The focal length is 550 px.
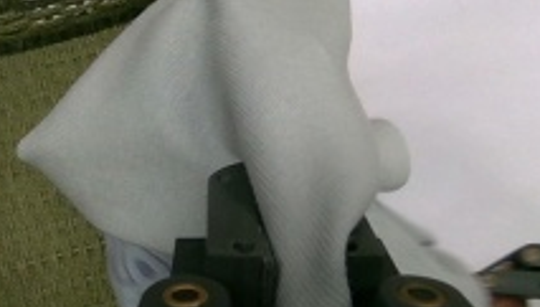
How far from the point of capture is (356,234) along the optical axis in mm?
91

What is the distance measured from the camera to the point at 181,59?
0.108 m

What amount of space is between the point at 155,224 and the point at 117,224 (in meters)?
0.010

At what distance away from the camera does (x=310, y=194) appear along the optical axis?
0.293 feet

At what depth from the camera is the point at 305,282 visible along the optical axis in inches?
3.30

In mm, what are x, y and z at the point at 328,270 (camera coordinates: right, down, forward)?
(9, 18, 84)

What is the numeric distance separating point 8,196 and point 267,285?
39.5 cm

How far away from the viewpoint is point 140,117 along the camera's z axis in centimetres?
11.3

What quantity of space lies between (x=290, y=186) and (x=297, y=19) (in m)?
0.036

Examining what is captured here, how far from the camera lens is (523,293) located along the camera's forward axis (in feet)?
0.890

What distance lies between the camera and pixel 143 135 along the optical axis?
0.379 ft

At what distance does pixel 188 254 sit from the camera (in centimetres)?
8.9

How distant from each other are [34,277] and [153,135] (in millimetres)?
350

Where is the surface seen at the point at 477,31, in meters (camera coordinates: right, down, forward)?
(0.174, -0.103, 0.490)

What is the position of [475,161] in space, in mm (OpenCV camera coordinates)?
(166, 7, 469)

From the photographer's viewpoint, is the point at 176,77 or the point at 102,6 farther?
the point at 102,6

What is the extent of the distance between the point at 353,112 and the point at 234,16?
0.089 feet

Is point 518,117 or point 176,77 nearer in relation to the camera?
point 176,77

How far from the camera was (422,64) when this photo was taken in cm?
48.0

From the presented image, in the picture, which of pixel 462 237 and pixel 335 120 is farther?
pixel 462 237

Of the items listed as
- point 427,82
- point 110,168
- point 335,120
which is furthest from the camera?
point 427,82

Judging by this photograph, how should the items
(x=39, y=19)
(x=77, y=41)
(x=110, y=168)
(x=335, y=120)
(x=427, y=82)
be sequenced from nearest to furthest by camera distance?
(x=335, y=120) < (x=110, y=168) < (x=39, y=19) < (x=77, y=41) < (x=427, y=82)
